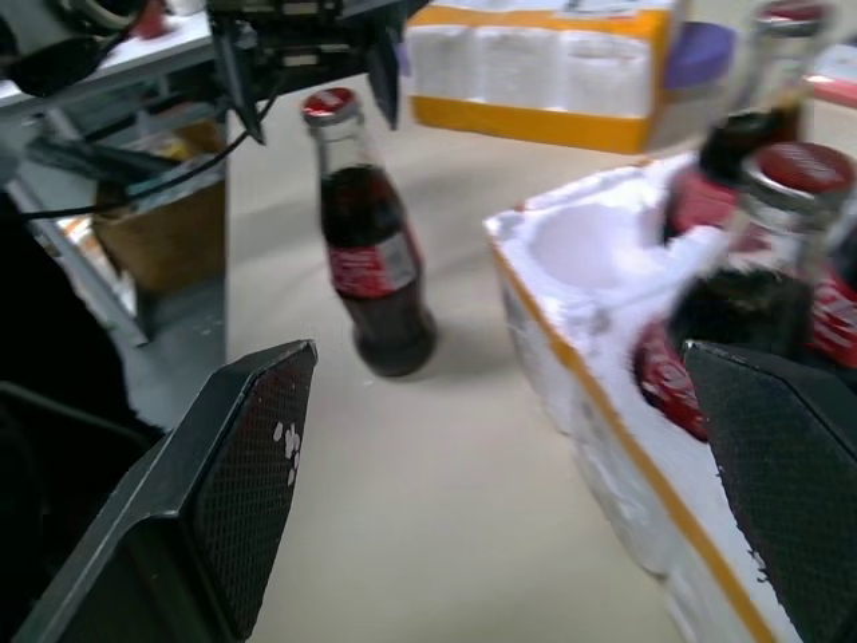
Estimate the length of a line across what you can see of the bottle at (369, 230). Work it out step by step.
Real size ≈ 4.6 cm
Edges: (326, 240), (407, 223)
Apparent size = √((407 − 326)² + (240 − 223)²) = 83 px
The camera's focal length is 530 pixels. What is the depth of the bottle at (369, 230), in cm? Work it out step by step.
Distance = focal length × real size / apparent size = 530 × 4.6 / 83 = 29.4 cm
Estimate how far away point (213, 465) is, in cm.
6.1
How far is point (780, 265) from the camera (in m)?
0.156
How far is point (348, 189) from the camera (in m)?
0.267
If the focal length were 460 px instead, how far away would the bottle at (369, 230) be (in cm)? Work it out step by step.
Distance = focal length × real size / apparent size = 460 × 4.6 / 83 = 25.5 cm
